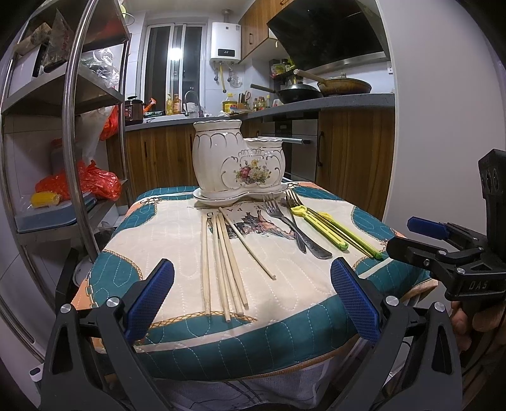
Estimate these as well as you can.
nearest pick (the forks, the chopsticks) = chopsticks
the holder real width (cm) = 16.5
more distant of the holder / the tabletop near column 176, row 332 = holder
